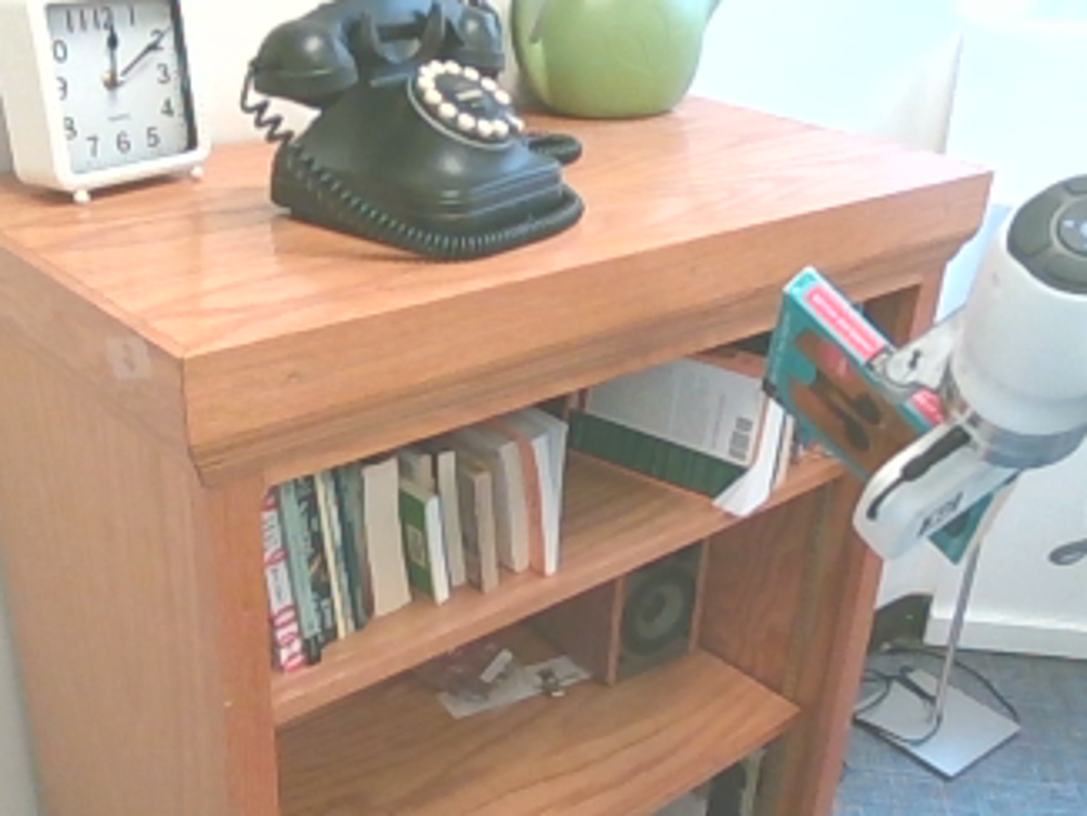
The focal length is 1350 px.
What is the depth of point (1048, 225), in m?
0.621
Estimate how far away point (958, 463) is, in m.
0.765
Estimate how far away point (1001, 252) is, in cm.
63.5
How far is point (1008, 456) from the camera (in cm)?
74.5
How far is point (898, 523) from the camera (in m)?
0.775
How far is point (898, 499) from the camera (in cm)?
76.8
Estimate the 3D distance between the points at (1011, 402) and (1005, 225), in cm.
10.4
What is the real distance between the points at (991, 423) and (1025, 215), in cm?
13.1
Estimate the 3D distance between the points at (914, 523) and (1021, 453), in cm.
7.1
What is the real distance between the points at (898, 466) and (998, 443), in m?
0.058
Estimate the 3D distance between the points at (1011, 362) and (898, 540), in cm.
15.4
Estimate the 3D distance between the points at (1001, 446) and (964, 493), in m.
0.062
